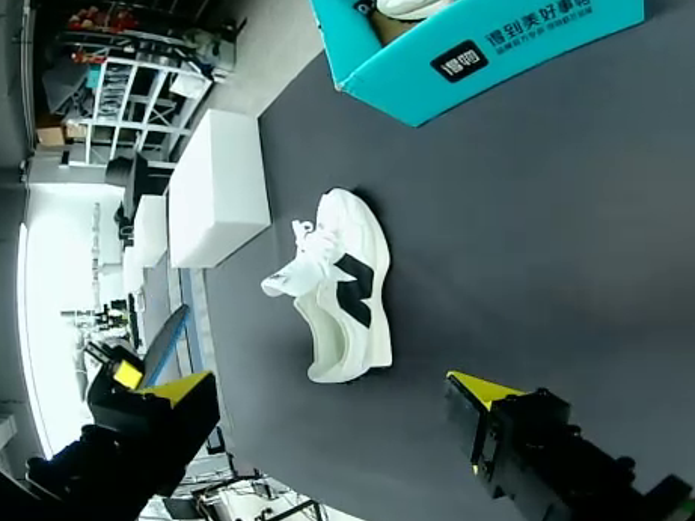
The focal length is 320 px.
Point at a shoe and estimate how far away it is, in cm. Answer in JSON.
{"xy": [333, 276], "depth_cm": 43.0}
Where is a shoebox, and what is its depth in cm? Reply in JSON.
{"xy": [394, 68], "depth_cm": 29.1}
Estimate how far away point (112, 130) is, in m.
3.636
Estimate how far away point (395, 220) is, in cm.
45.3
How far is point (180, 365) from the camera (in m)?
1.397
